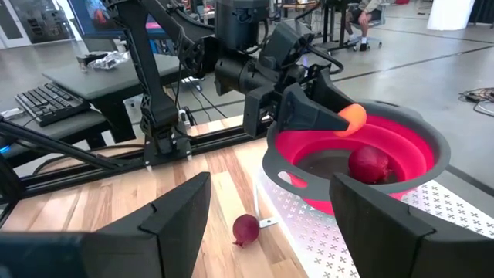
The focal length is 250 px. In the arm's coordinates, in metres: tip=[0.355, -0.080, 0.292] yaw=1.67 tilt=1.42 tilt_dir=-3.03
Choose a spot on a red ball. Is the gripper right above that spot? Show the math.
Red ball: at (373, 164)
Spot straight below the gripper: below the image
Gap right in the image ≈ 0.144 m
Gap up in the image ≈ 0.185 m
Image right, in the arm's axes = (cos(yaw), sin(yaw)) = (cos(1.67), sin(1.67)) = (-0.099, 0.995)
Image up, in the arm's axes = (-sin(yaw), cos(yaw)) = (-0.995, -0.099)
Move = gap right × image right + gap up × image up = 0.144 × (-0.099, 0.995) + 0.185 × (-0.995, -0.099) = (-0.198, 0.125) m
New position = tip + move = (0.355, -0.080) + (-0.198, 0.125) = (0.157, 0.045) m
Distance to move = √((-0.198)² + 0.125²) = 0.234 m
Lined up (within 0.02 m)? 0.234 ≥ 0.02, so no
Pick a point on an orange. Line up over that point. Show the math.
Orange: at (351, 116)
Spot straight below the gripper: below the image
Gap right in the image ≈ 0.112 m
Gap up in the image ≈ 0.194 m
Image right, in the arm's axes = (cos(yaw), sin(yaw)) = (cos(1.67), sin(1.67)) = (-0.099, 0.995)
Image up, in the arm's axes = (-sin(yaw), cos(yaw)) = (-0.995, -0.099)
Move = gap right × image right + gap up × image up = 0.112 × (-0.099, 0.995) + 0.194 × (-0.995, -0.099) = (-0.204, 0.092) m
New position = tip + move = (0.355, -0.080) + (-0.204, 0.092) = (0.151, 0.012) m
Distance to move = √((-0.204)² + 0.092²) = 0.224 m
Lined up already (within 0.02 m)? 0.224 ≥ 0.02, so no
